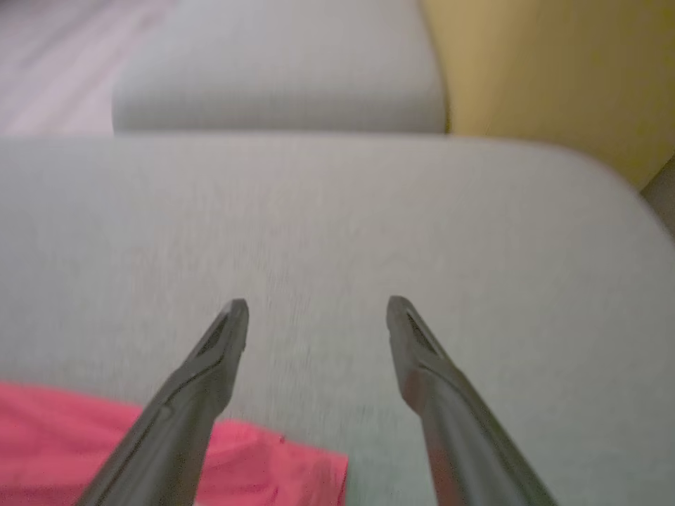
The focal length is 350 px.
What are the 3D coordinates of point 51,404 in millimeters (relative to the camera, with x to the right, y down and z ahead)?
(-173, 91, 188)

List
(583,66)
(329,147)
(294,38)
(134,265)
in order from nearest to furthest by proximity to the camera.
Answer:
(134,265), (329,147), (583,66), (294,38)

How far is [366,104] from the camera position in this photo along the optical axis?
1.796ft

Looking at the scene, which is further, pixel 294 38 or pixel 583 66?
pixel 294 38

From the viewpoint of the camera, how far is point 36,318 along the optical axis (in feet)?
0.749

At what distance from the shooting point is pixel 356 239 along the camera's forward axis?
289mm

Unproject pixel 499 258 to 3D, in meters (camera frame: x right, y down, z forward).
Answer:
(0.129, 0.005, 0.287)

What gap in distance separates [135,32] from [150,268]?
6.067 ft

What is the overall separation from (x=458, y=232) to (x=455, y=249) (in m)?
0.021

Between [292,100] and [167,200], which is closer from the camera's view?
[167,200]

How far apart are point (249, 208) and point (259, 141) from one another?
4.45 inches

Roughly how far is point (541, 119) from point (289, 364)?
467 millimetres

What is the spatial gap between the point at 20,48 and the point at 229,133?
1783 millimetres

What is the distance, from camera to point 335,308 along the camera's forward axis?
0.809 feet

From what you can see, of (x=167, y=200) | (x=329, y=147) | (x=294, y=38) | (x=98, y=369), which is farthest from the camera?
(x=294, y=38)

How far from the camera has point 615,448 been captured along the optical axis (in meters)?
0.199

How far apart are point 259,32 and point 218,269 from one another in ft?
1.730

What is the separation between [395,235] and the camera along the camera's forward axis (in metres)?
0.296

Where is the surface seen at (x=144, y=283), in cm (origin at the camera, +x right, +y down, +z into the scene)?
(-14.5, 2.3, 25.0)

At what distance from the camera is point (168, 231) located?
11.21 inches

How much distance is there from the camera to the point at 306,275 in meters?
0.263

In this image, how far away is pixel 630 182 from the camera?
1.807 ft

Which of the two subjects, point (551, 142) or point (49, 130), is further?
point (49, 130)
